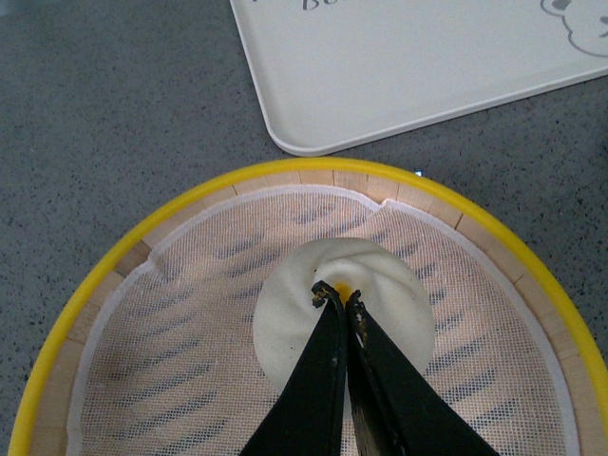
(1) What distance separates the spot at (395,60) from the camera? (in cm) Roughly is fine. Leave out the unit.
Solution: 31
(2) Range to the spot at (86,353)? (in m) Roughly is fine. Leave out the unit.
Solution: 0.17
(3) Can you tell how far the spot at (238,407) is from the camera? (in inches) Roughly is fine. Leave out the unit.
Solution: 7
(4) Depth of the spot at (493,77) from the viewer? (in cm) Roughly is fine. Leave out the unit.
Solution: 28
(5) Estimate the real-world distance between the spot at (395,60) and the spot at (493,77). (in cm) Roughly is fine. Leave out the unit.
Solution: 8
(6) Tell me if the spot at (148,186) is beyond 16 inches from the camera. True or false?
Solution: false
